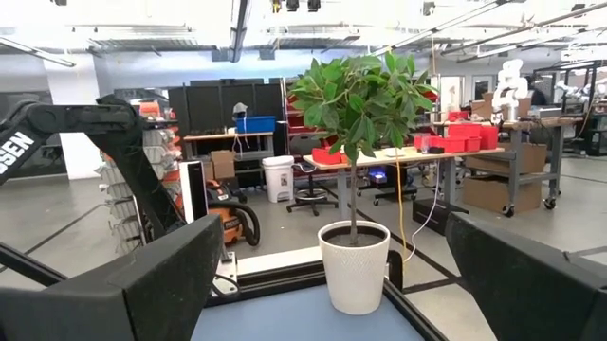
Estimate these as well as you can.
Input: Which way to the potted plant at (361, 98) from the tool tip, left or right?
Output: Right.
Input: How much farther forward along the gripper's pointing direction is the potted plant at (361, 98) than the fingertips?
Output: Around 371 mm.
